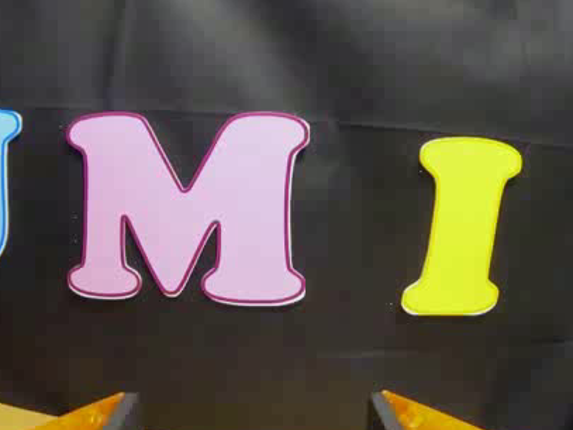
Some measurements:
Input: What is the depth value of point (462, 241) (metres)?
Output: About 0.660 metres from the camera.
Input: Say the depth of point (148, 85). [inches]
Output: Close to 24.5 inches.
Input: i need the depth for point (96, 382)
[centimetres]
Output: Roughly 68.2 centimetres.
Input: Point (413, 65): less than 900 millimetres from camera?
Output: yes
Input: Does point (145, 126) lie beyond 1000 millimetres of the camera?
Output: no
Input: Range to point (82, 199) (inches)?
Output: 25.0 inches or so.
